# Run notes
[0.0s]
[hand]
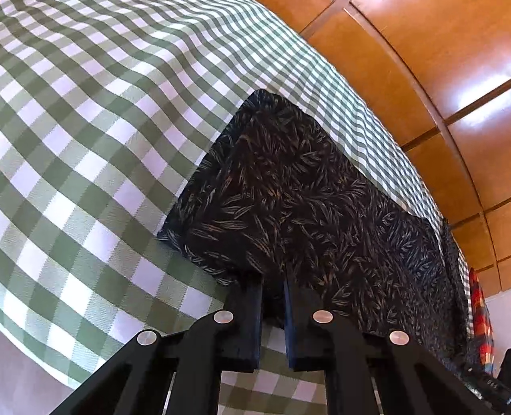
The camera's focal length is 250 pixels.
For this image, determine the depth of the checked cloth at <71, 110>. About 11.1 centimeters.
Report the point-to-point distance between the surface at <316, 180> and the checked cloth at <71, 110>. About 19.2 centimeters.
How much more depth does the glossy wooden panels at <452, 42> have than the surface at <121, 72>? About 17.2 centimeters.
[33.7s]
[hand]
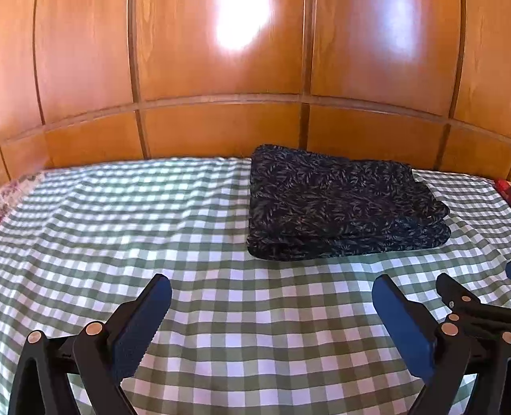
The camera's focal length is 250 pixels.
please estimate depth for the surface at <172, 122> About 54.0 centimeters.
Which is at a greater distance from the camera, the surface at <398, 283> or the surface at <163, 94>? The surface at <163, 94>.
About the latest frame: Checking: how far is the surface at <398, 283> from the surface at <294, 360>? About 16.4 centimeters.
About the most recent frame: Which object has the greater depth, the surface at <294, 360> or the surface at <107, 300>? The surface at <107, 300>.
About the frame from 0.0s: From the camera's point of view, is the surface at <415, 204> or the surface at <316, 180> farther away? The surface at <415, 204>.
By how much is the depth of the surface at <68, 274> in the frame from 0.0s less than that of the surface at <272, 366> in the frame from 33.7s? 10.8 centimeters.
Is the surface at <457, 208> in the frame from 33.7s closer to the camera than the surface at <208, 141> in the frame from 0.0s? No.
